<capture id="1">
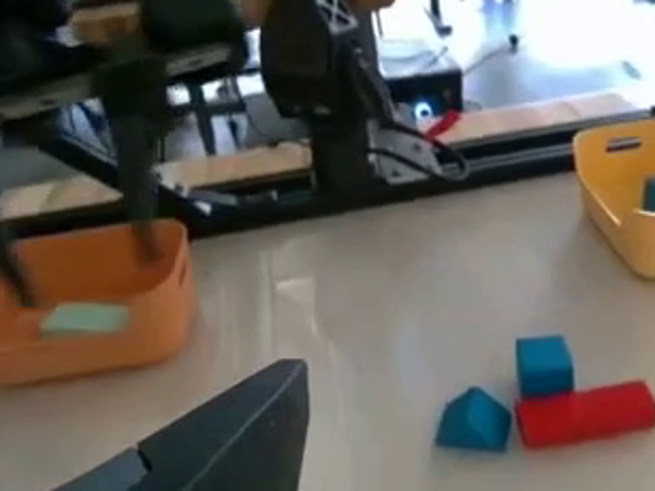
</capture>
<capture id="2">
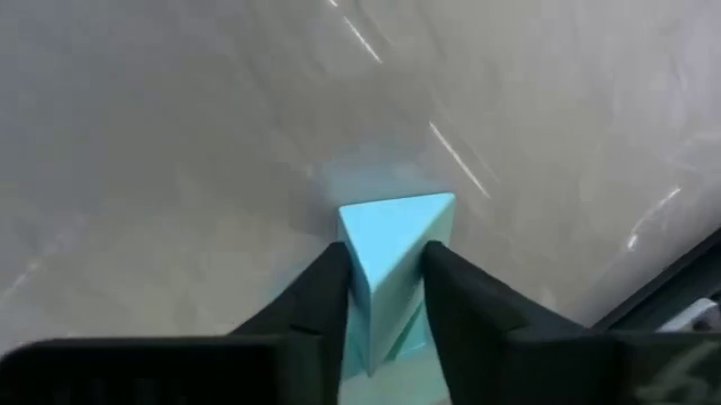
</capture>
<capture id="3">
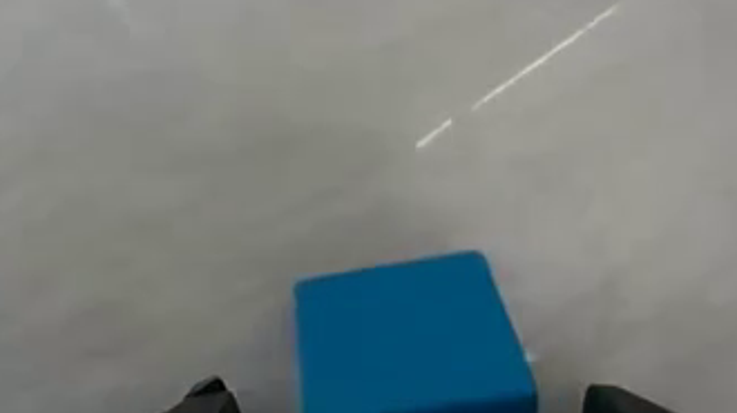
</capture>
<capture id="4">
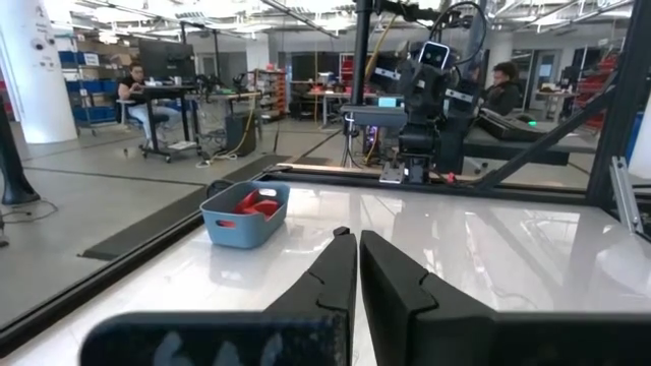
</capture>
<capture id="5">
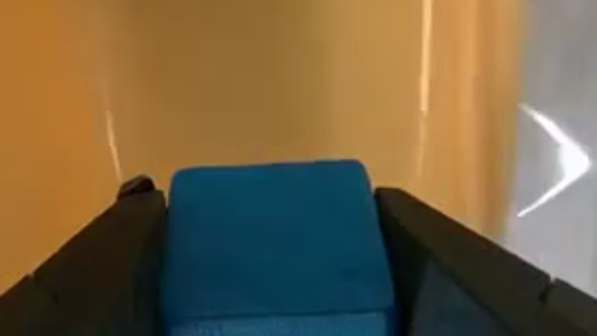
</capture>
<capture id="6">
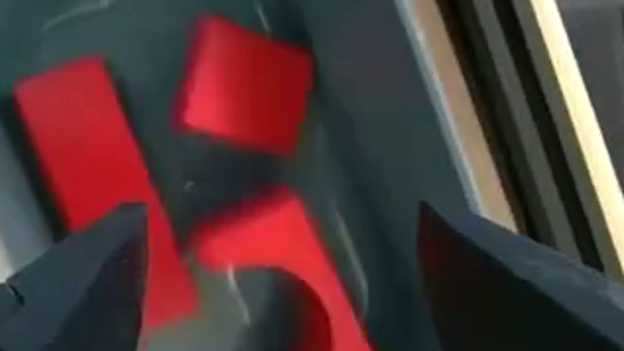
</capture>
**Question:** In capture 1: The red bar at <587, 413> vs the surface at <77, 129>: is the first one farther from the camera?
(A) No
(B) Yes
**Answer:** (A)

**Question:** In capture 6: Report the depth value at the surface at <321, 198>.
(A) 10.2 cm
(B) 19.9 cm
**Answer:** (B)

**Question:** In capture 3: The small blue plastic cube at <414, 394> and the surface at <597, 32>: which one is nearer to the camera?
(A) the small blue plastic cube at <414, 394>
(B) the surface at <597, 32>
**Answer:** (A)

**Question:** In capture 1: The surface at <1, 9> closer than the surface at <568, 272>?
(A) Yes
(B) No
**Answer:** (A)

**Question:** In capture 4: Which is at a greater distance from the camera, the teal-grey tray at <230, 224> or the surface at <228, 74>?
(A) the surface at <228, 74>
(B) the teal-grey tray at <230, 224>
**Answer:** (A)

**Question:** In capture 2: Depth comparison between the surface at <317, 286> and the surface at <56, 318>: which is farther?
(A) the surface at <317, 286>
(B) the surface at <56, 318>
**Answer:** (B)

